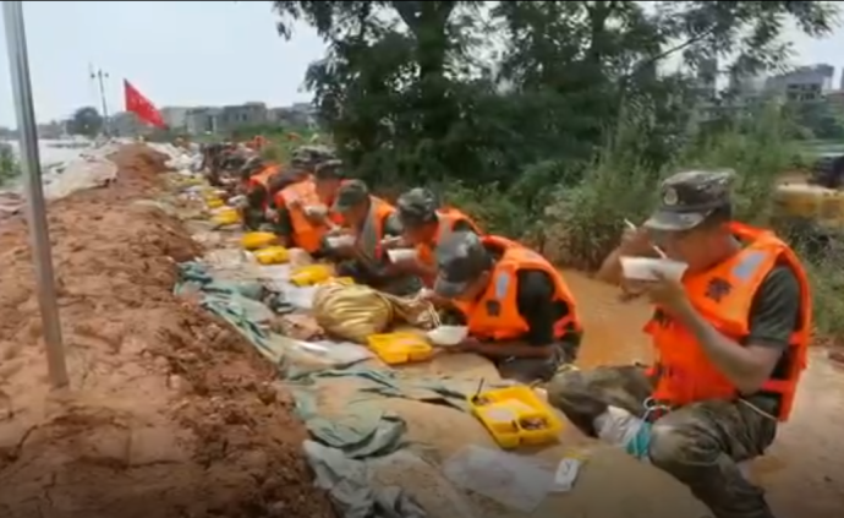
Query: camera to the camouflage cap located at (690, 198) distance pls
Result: Roughly 3.15 m.
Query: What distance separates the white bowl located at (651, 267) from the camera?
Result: About 2.95 m.
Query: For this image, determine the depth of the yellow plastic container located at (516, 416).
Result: 3.41 m from the camera.
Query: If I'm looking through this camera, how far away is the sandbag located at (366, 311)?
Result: It's 4.35 m away.
